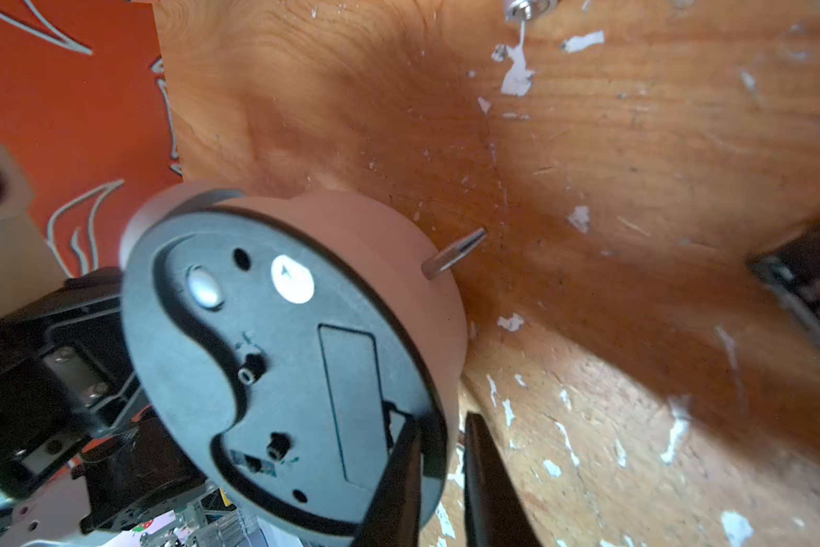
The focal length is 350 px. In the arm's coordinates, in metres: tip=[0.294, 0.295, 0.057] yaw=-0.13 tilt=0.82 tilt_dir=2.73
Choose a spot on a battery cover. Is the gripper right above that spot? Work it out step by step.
Battery cover: at (350, 402)
Where the gripper would land: (447, 435)
Error right in the image: about -0.024 m
Error up in the image: about 0.004 m
Image right, in the arm's axes = (cos(yaw), sin(yaw)) = (cos(-0.13), sin(-0.13)) = (0.992, -0.130)
Image up, in the arm's axes = (-sin(yaw), cos(yaw)) = (0.130, 0.992)
Move = error right * image right + error up * image up = -0.024 * (0.992, -0.130) + 0.004 * (0.130, 0.992) = (-0.023, 0.007) m
Goal = tip + move = (0.294, 0.295) + (-0.023, 0.007) = (0.271, 0.302) m
Distance to move = sqrt((-0.023)^2 + 0.007^2) = 0.024 m
Lined up (within 0.02 m)? 0.024 >= 0.02, so no
